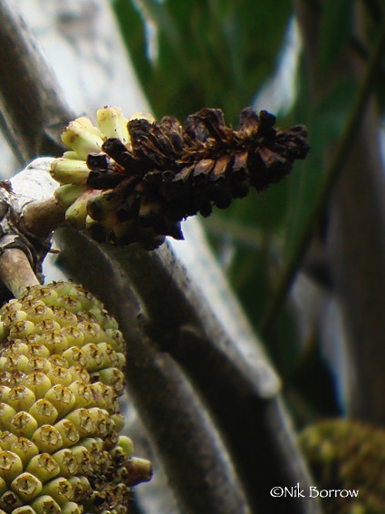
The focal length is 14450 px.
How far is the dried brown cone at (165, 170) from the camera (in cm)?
472.5
